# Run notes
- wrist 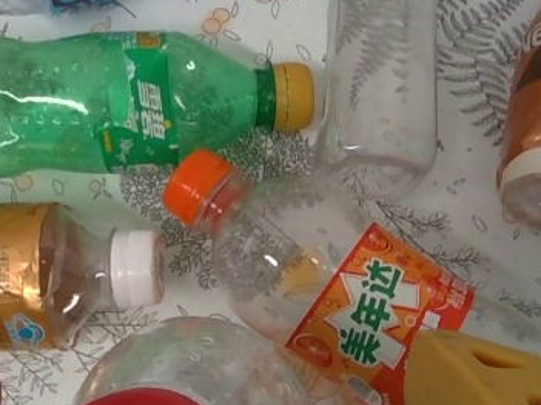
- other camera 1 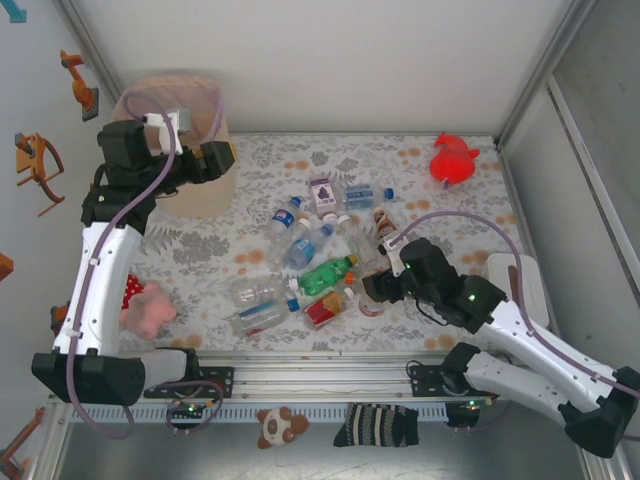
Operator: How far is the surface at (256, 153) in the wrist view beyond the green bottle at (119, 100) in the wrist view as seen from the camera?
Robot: 0.051 metres
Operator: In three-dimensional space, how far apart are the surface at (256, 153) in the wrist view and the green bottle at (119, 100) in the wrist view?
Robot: 0.075 metres
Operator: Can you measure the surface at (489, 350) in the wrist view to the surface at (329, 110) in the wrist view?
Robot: 0.151 metres
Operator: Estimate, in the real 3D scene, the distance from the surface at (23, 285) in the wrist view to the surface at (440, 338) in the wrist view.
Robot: 0.166 metres
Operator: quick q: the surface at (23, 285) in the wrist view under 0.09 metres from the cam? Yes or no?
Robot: no
